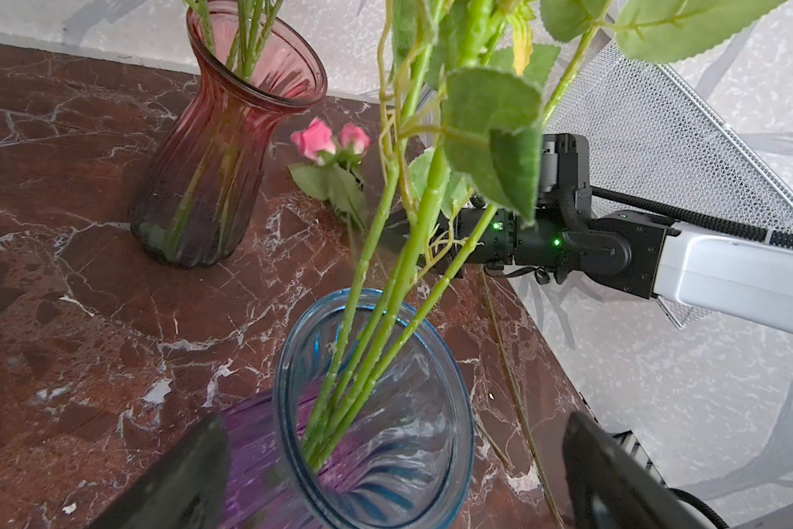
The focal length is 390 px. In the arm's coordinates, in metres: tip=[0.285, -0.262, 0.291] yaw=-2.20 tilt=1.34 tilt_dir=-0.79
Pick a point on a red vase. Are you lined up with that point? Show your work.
Red vase: pixel (194, 203)
Spot straight below the gripper: (285, 497)
Error right in the image ≈ -0.074 m
Error up in the image ≈ 0.215 m
Image right, in the arm's axes = (cos(yaw), sin(yaw)) = (cos(-2.20), sin(-2.20)) = (-0.589, -0.808)
Image up, in the arm's axes = (-sin(yaw), cos(yaw)) = (0.808, -0.589)
Move = error right · image right + error up · image up = -0.074 · (-0.589, -0.808) + 0.215 · (0.808, -0.589) = (0.217, -0.067) m
Goal = tip + move = (0.285, -0.262) + (0.217, -0.067) = (0.502, -0.329) m
Distance to move = √(0.217² + (-0.067)²) = 0.227 m
Lined up (within 0.02 m)? 0.227 ≥ 0.02, so no
